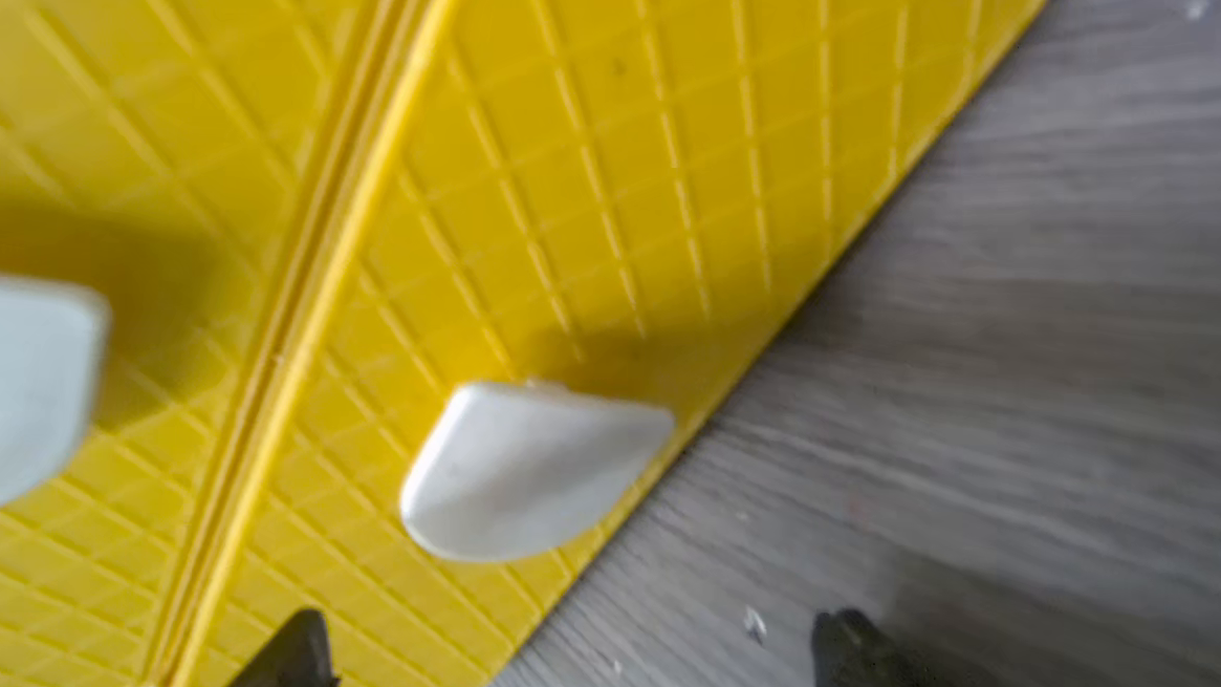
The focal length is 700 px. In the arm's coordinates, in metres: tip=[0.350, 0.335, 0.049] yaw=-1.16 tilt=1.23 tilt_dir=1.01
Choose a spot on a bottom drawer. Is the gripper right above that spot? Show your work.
Bottom drawer: pixel (709, 41)
Spot straight below the gripper: (765, 635)
Gap right in the image ~ 0.045 m (measured parallel to the ground, though from here the point appears left of the landing spot)
Gap up in the image ~ 0.057 m
Image right, in the arm's axes = (cos(yaw), sin(yaw)) = (cos(-1.16), sin(-1.16)) = (0.399, -0.917)
Image up, in the arm's axes = (-sin(yaw), cos(yaw)) = (0.917, 0.399)
Move = gap right * image right + gap up * image up = 0.045 * (0.399, -0.917) + 0.057 * (0.917, 0.399) = (0.070, -0.019) m
Target = tip + move = (0.350, 0.335) + (0.070, -0.019) = (0.420, 0.316) m
Length of the move = sqrt(0.070**2 + (-0.019)**2) = 0.073 m
Lined up (within 0.02 m)? 0.073 >= 0.02, so no
